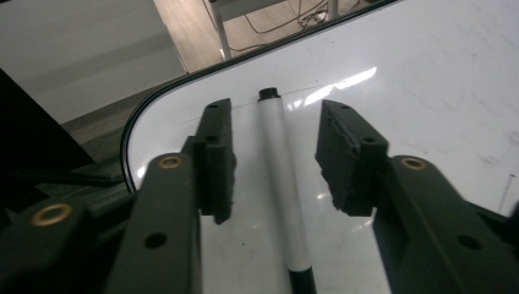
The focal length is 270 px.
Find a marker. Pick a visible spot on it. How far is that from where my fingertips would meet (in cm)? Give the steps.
Where the fingertips would meet: at (271, 135), depth ~ 10.8 cm
Marker: at (282, 184), depth ~ 11.7 cm
Forward = object depth - fingertip depth = 11.7 - 10.8 = 0.9 cm
Right of the fingertips ~ 0.5 cm
Down from the fingertips ~ 2.1 cm
Straight-line distance = sqrt(forward**2 + right**2 + down**2) = sqrt(0.9**2 + 0.5**2 + 2.1**2) = 2.3 cm
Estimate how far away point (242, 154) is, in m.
0.117
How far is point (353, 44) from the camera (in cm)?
12.5
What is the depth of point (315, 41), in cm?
12.4
